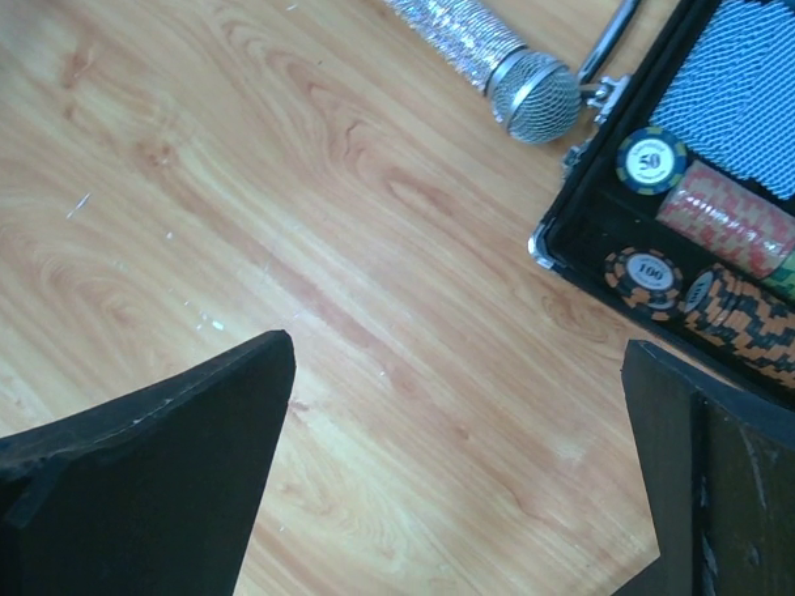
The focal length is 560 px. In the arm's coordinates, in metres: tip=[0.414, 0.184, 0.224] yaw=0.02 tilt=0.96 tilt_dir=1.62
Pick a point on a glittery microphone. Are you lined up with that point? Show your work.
Glittery microphone: pixel (527, 82)
Spot straight below the gripper: (491, 334)
Offset right in the image ≈ 0.025 m
Offset up in the image ≈ 0.140 m
Image right, in the arm's axes = (cos(yaw), sin(yaw)) = (cos(0.02), sin(0.02)) = (1.000, 0.020)
Image up, in the arm's axes = (-sin(yaw), cos(yaw)) = (-0.020, 1.000)
Move = offset right * image right + offset up * image up = 0.025 * (1.000, 0.020) + 0.140 * (-0.020, 1.000) = (0.022, 0.141) m
Goal = tip + move = (0.414, 0.184) + (0.022, 0.141) = (0.436, 0.325) m
Distance to move = sqrt(0.022^2 + 0.141^2) = 0.143 m
Lined up (within 0.02 m)? 0.143 >= 0.02, so no
